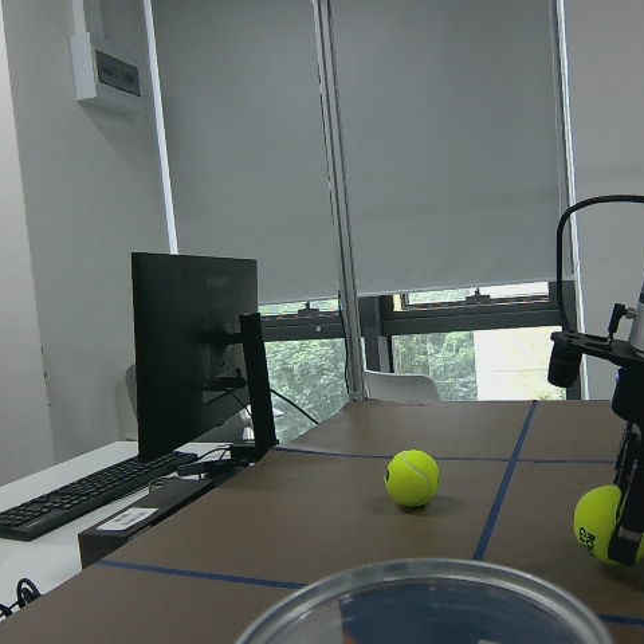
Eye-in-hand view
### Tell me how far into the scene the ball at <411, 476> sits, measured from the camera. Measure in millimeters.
Roughly 738 millimeters from the viewpoint.

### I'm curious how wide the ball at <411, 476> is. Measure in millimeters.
Approximately 67 millimeters.

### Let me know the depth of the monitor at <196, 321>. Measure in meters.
About 1.090 meters from the camera.

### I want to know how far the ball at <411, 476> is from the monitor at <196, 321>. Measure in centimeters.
It comes to 52.9 centimeters.

